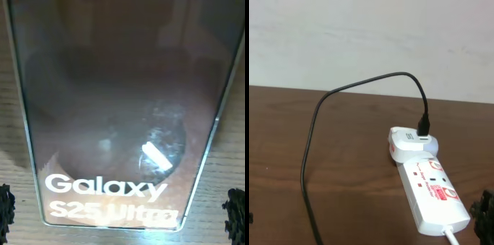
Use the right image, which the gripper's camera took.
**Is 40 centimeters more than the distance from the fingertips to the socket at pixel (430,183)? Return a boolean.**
true

